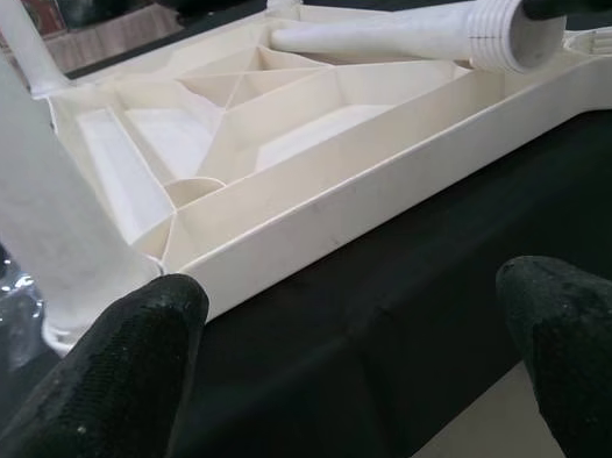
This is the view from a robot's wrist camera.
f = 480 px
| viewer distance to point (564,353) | 0.073 metres |
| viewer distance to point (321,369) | 0.220 metres |
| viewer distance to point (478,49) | 0.289 metres |
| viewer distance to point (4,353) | 0.257 metres |
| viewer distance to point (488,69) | 0.298 metres |
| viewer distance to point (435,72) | 0.331 metres |
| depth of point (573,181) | 0.271 metres |
